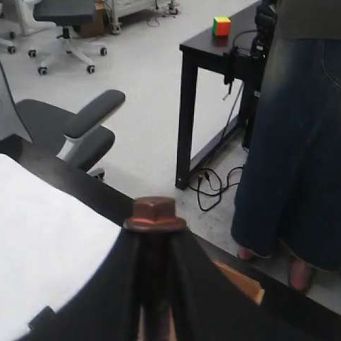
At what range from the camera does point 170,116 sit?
2.272m

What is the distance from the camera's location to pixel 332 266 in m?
1.214

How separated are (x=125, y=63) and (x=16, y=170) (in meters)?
2.365

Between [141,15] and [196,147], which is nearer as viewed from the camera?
[196,147]

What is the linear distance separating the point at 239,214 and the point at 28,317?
0.903m

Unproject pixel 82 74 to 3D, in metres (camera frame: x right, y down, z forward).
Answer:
(-0.707, -0.764, 2.723)

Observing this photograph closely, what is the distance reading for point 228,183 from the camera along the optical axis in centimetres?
177.3

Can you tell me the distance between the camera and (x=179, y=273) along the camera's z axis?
9.1 cm

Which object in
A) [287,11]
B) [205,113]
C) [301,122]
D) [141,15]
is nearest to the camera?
[287,11]

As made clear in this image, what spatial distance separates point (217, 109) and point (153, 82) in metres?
0.588

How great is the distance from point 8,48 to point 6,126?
2620 mm

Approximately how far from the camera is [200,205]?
5.417 ft

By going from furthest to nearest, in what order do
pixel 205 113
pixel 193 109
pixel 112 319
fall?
pixel 205 113 > pixel 193 109 > pixel 112 319

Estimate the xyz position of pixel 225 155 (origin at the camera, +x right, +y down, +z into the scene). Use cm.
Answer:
(30.4, -8.1, 193.9)

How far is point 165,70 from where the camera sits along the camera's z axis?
280.8 centimetres

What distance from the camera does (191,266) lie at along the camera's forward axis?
9.0 centimetres

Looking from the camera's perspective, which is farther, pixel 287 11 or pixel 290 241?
pixel 290 241

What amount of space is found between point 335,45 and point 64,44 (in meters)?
2.608

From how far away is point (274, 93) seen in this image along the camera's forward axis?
934 mm

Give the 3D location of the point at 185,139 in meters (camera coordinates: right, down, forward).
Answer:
(0.068, -0.138, 1.546)

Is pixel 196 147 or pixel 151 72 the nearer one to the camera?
pixel 196 147

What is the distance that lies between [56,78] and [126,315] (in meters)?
2.838

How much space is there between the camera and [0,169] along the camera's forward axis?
28.70 inches
